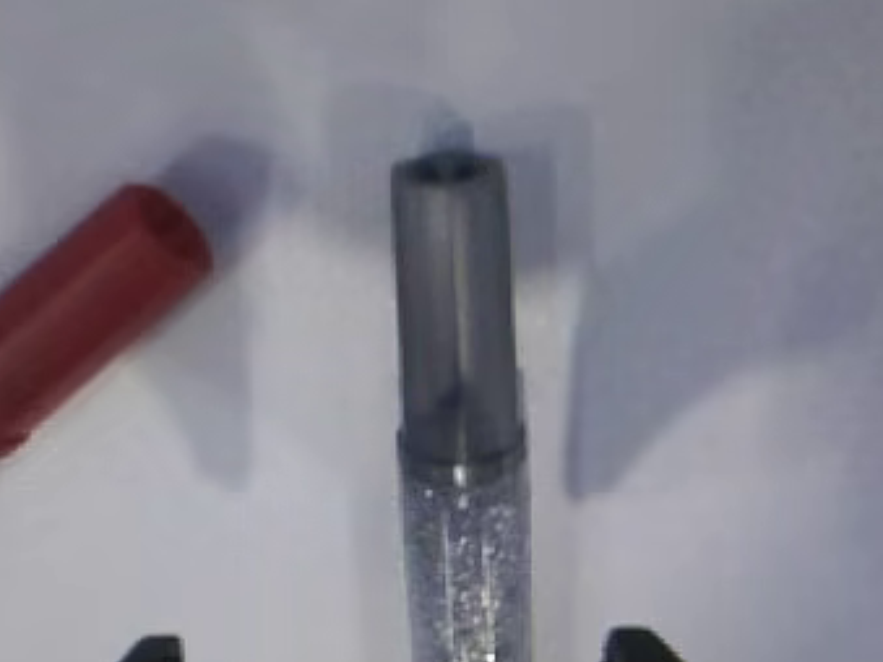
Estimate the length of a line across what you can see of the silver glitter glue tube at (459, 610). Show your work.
Physical size ≈ 1.4 cm
Edge pixels: (411, 612), (531, 608)
Apparent size = sqrt((531 - 411)^2 + (612 - 608)^2) = 120 px
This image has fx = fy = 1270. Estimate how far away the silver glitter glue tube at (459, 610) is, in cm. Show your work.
Depth = focal length * physical size / apparent size = 1270 * 1.4 / 120 = 14.8 cm
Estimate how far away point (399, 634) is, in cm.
15.6
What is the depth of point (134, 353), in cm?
14.0
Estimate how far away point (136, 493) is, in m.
0.15
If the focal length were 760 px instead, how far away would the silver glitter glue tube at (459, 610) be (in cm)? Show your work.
Depth = focal length * physical size / apparent size = 760 * 1.4 / 120 = 8.9 cm
